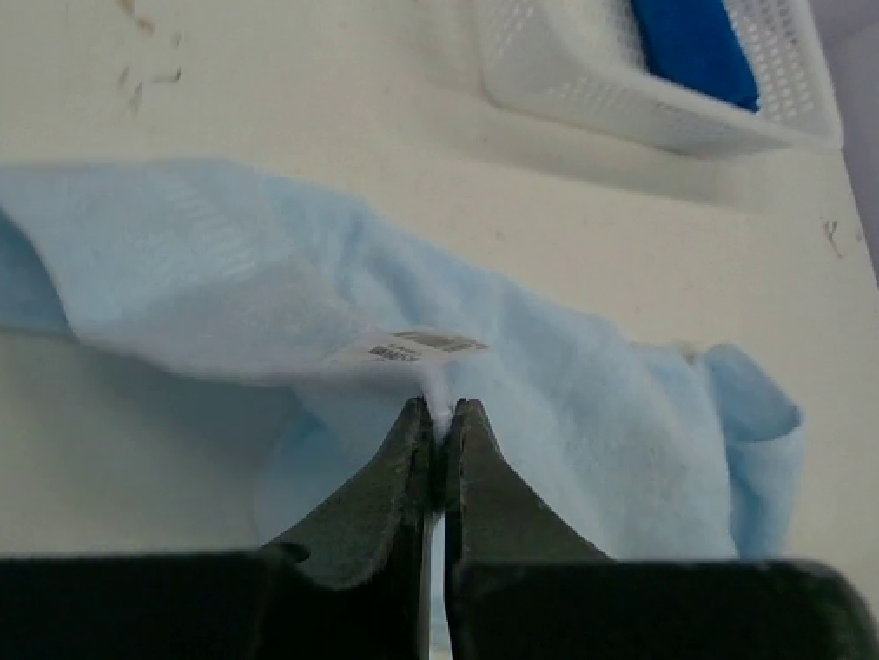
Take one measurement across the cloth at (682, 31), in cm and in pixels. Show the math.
Physical size ≈ 7.0 cm
Edges: (643, 47), (726, 15)
Size in pixels = √((726 − 643)² + (47 − 15)²) = 89 px
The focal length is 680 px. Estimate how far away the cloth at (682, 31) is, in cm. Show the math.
Depth = focal length × physical size / size in pixels = 680 × 7.0 / 89 = 53.5 cm
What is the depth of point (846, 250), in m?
0.77
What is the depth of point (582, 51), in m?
0.37
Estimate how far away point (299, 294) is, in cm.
29.9
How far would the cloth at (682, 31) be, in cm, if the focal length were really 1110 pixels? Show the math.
Depth = focal length × physical size / size in pixels = 1110 × 7.0 / 89 = 87.3 cm
